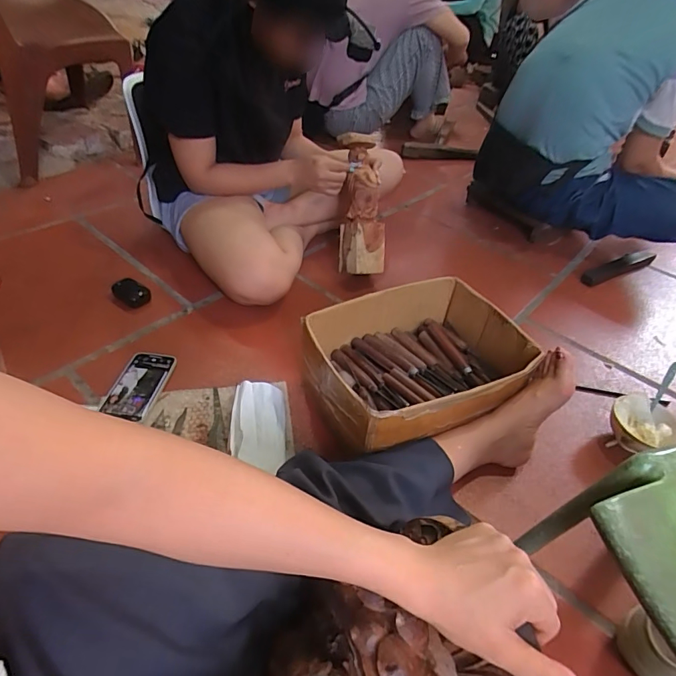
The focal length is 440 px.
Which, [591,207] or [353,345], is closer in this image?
[353,345]

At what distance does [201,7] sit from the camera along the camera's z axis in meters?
0.834

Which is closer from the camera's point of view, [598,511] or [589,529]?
[598,511]

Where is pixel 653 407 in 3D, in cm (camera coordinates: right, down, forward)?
(54.0, 11.8, 75.7)

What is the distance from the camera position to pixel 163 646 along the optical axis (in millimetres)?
352

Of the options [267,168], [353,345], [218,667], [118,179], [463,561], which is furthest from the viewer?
[118,179]

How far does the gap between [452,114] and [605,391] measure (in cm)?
166.6

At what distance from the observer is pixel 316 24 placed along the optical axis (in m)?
0.733

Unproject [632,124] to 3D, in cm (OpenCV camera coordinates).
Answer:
(66.6, -48.4, 100.2)

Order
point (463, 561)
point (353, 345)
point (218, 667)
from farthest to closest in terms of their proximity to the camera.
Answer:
point (353, 345) > point (218, 667) > point (463, 561)

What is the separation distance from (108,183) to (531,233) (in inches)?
47.08

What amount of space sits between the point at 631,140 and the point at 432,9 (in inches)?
32.80

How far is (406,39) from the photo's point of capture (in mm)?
1449

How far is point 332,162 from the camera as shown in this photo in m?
0.943

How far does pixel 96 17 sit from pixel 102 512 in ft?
4.320

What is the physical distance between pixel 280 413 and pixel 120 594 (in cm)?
38.6

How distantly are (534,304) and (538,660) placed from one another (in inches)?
33.39

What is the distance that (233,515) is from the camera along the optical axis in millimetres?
283

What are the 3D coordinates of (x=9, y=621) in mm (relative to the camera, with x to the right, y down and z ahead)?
(-230, 199, 311)

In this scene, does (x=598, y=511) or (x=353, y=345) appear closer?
(x=598, y=511)

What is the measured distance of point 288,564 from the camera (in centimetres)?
30.0

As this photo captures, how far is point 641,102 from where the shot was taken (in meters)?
0.954

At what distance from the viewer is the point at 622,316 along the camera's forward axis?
1.004 metres
